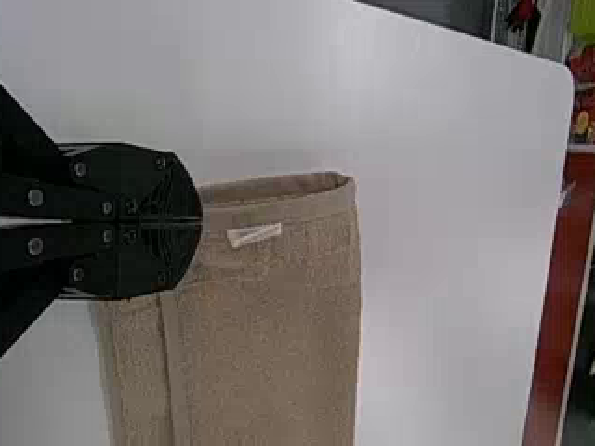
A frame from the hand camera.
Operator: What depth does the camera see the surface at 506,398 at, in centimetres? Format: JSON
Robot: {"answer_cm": 53}
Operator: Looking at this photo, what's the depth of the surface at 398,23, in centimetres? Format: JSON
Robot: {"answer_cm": 31}
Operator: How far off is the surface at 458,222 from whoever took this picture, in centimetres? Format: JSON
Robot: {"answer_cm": 40}
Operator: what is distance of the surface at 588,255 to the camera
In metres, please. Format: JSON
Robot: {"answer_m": 2.63}
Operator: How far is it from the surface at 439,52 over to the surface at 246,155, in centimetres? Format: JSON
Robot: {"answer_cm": 20}
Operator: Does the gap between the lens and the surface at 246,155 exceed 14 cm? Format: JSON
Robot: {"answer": true}
